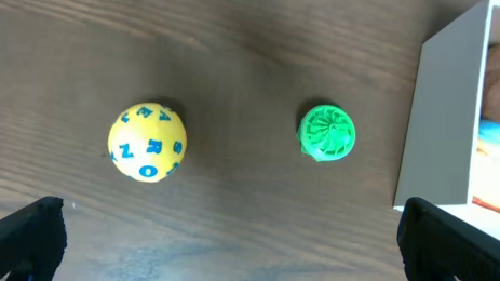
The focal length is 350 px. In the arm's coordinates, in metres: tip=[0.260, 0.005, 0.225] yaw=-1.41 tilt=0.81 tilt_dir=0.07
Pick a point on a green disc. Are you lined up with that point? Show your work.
Green disc: pixel (326, 134)
Where the gripper would land if lowered straight down: (202, 219)
Gap right in the picture ≈ 0.110 m
Gap up in the picture ≈ 0.074 m
Picture right, in the arm's axes = (cos(yaw), sin(yaw)) = (cos(-1.41), sin(-1.41)) = (0.160, -0.987)
Picture up, in the arm's axes = (-sin(yaw), cos(yaw)) = (0.987, 0.160)
Move = gap right × picture right + gap up × picture up = 0.110 × (0.160, -0.987) + 0.074 × (0.987, 0.160) = (0.091, -0.097) m
Goal = tip + move = (0.260, 0.005) + (0.091, -0.097) = (0.351, -0.092) m
Length of the move = √(0.091² + (-0.097)²) = 0.133 m
Lined up (within 0.02 m)? 0.133 ≥ 0.02, so no
